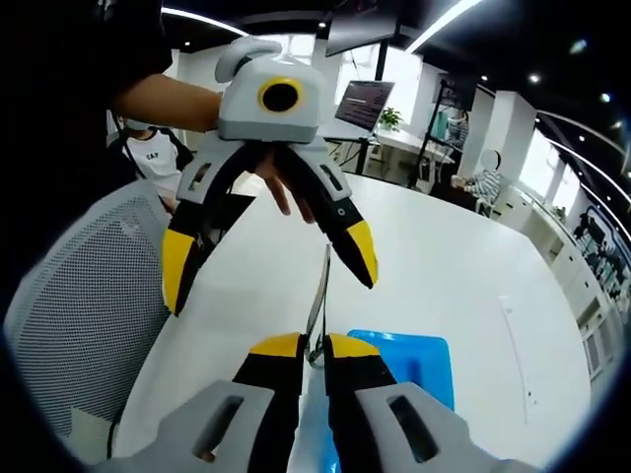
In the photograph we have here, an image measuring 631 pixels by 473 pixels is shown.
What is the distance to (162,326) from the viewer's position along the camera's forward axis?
213 millimetres

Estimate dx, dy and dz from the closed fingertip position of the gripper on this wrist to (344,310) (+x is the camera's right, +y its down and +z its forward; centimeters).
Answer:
(3.3, 3.3, 14.1)

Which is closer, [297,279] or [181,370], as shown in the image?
[181,370]

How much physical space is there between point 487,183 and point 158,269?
2.309 meters

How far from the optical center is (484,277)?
1.178 ft

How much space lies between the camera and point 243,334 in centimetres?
21.7

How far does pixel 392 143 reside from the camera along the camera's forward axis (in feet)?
5.833

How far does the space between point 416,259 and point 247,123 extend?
0.369m

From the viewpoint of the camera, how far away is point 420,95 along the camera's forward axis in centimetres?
288.7

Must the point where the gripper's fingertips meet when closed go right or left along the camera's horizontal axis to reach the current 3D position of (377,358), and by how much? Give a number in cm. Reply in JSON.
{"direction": "right", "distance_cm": 2.2}

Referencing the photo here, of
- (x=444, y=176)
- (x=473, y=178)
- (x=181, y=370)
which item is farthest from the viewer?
(x=444, y=176)

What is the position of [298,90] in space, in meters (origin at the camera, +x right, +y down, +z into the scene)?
(-0.012, -0.097, 0.108)

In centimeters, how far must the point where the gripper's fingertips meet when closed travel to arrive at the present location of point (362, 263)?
5.9

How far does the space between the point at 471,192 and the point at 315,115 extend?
211.8 cm

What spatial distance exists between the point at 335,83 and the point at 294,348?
14.072ft

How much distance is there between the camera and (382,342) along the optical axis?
19.3 centimetres

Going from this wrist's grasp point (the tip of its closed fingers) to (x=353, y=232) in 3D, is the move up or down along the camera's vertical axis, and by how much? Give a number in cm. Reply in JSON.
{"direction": "up", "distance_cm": 6.8}

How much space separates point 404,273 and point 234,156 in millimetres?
320

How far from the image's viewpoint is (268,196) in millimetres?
474

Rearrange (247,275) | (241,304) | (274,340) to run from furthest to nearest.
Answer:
1. (247,275)
2. (241,304)
3. (274,340)

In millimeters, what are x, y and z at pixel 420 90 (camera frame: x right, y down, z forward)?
(1974, -2874, 2831)

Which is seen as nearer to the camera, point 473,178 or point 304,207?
point 304,207

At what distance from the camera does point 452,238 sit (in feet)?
1.514

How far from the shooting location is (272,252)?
33.4cm

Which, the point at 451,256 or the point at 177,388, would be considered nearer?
the point at 177,388

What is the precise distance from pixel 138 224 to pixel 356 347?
0.276 meters

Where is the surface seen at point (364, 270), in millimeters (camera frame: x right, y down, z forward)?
(35, 22, 151)
